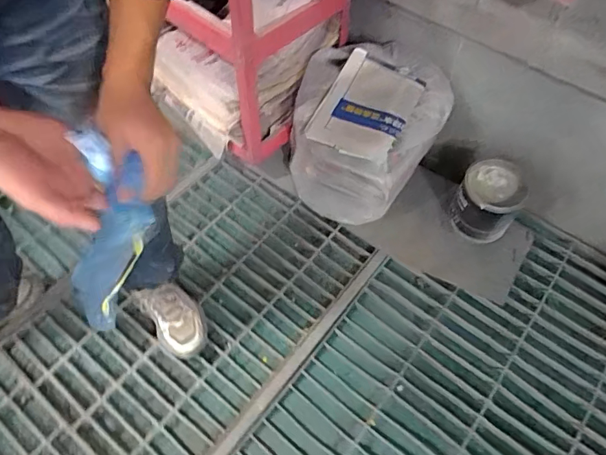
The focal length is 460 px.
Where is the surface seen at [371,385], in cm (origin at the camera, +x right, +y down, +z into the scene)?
(15.7, 35.8, 104.2)

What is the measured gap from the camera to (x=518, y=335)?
3.564 feet

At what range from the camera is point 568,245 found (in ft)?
3.944

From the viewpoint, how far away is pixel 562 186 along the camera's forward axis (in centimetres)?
116.1

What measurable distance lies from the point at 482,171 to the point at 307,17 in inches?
21.24

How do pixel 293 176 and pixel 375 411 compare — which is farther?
pixel 293 176

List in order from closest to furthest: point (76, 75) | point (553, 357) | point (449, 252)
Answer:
point (76, 75) → point (553, 357) → point (449, 252)

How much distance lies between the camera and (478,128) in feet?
3.833

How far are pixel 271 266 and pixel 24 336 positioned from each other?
1.918 ft

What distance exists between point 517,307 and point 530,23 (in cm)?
63.2

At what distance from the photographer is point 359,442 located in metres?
0.982

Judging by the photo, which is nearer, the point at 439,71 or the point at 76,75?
the point at 76,75

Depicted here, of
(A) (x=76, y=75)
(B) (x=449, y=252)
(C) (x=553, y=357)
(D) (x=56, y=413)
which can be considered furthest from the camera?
(B) (x=449, y=252)

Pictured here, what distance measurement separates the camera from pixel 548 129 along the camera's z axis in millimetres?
1090

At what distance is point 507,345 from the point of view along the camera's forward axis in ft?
3.546

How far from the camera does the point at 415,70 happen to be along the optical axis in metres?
1.074

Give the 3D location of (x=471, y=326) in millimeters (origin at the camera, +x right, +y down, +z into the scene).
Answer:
(406, 238, 1106)

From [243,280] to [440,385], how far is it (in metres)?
0.529

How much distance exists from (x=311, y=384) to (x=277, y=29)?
789mm

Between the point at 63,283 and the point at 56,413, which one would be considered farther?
the point at 63,283

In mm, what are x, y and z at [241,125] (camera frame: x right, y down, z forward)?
(-145, -241, 1086)

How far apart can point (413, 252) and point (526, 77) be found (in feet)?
1.596

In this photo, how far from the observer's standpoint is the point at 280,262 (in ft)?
3.861
